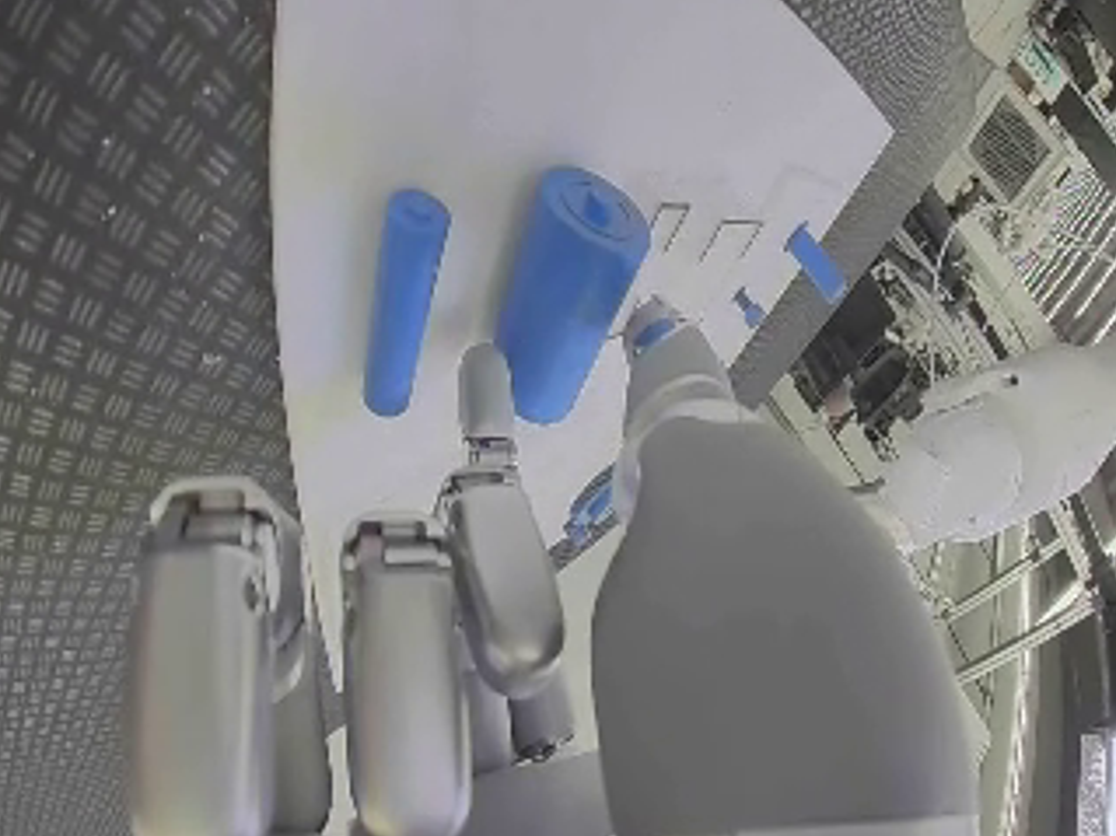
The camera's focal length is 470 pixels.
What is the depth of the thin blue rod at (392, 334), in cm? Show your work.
Actual size ≈ 4.9 cm
Edges: (377, 414), (421, 195)
Size in pixels = √((421 − 377)² + (414 − 195)²) = 223 px
Distance from the camera = focal length × actual size / size in pixels = 470 × 4.9 / 223 = 10.3 cm
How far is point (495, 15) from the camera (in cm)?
8.0
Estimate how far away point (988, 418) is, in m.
0.304
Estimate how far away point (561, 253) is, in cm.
11.7
